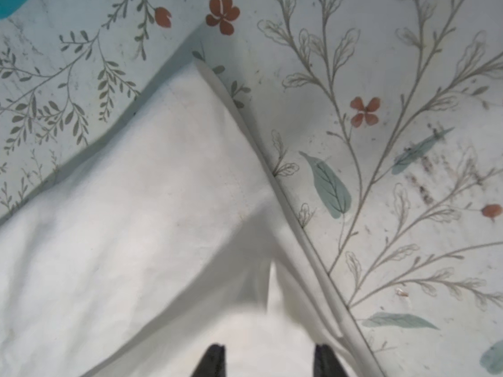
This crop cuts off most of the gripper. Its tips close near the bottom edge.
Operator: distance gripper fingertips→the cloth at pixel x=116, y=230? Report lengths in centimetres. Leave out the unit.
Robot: 12.2
